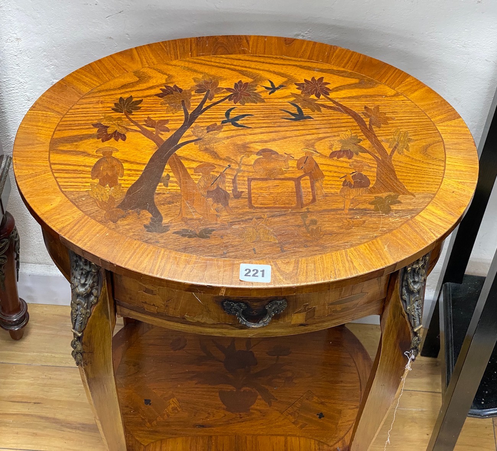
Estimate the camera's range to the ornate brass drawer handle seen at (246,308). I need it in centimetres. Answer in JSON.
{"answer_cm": 109.2}
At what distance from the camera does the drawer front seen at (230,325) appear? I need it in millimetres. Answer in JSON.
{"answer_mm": 1114}
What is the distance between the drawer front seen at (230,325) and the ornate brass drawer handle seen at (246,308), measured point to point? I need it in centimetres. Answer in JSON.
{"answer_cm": 3.7}
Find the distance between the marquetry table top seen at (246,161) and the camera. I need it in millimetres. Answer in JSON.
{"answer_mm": 1183}
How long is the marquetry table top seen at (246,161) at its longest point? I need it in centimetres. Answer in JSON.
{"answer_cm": 60.1}
